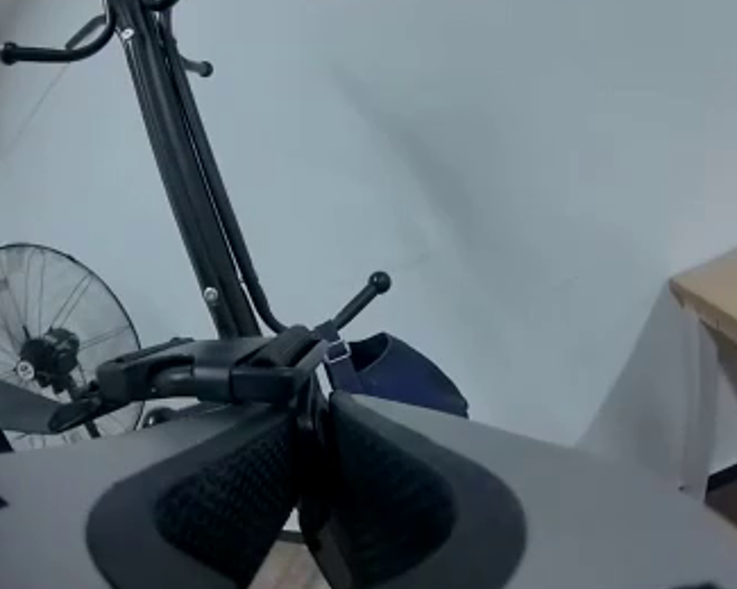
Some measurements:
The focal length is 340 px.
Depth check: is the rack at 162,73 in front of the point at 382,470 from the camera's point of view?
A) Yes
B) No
B

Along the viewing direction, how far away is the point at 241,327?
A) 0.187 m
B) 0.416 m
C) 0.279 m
C

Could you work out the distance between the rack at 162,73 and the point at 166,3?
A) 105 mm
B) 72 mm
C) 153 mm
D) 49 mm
B

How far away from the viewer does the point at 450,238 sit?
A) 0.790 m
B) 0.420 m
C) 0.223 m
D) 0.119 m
A

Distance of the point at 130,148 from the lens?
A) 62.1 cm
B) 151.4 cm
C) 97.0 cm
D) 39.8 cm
C

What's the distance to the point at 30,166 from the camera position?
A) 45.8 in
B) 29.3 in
A

